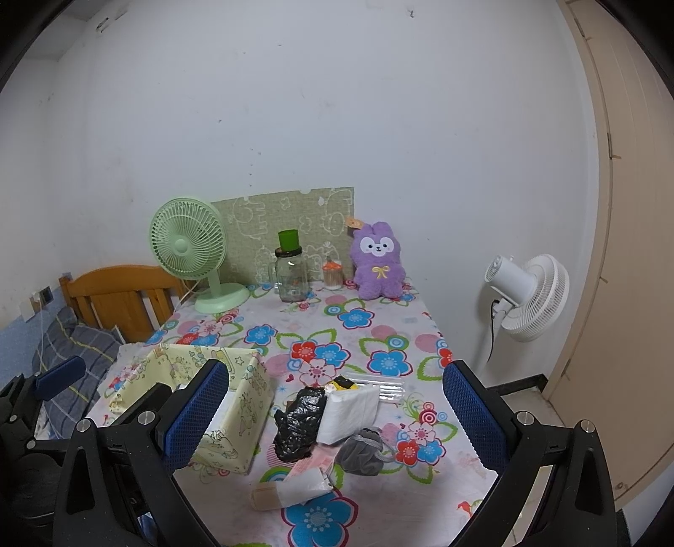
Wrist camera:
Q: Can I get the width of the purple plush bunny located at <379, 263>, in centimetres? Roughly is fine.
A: That'd be about 13 cm.
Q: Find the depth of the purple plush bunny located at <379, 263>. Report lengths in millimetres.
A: I'd estimate 667 mm.
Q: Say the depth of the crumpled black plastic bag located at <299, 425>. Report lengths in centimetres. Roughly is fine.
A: Roughly 28 cm from the viewpoint.
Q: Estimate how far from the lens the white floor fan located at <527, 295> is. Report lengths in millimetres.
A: 613 mm from the camera.
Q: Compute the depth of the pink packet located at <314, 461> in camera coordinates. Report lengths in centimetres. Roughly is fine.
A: I'd say 27 cm.
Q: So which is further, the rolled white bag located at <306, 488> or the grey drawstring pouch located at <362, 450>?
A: The grey drawstring pouch is farther.
